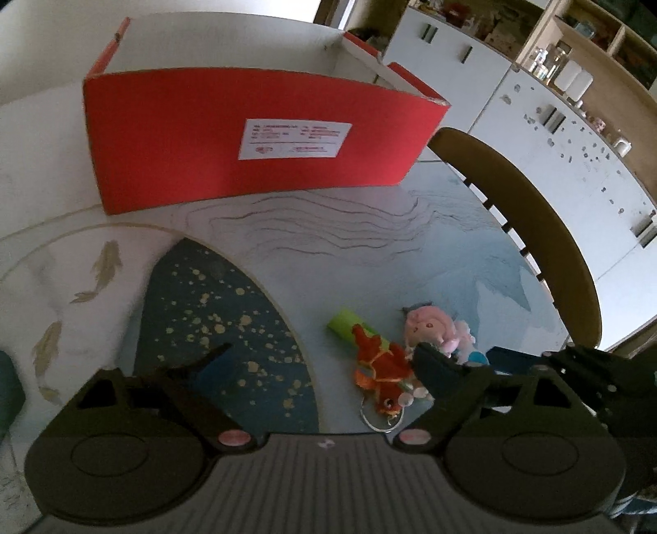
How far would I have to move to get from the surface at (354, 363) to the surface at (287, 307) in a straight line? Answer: 54 mm
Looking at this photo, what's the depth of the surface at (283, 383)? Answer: 162 mm
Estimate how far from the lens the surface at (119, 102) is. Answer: 117 mm
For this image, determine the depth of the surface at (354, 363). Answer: 183 mm
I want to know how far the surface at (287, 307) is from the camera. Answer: 190 mm
